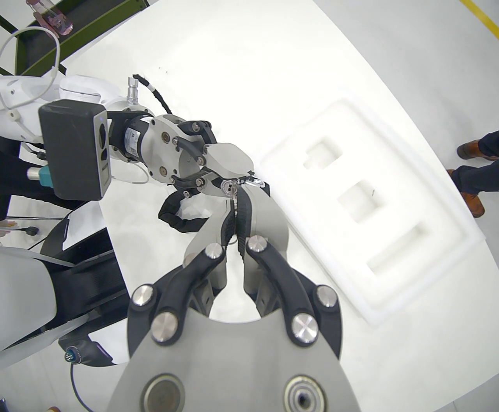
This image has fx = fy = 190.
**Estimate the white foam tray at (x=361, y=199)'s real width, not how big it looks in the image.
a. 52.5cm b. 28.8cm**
b

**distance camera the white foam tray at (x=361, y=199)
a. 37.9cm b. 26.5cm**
b

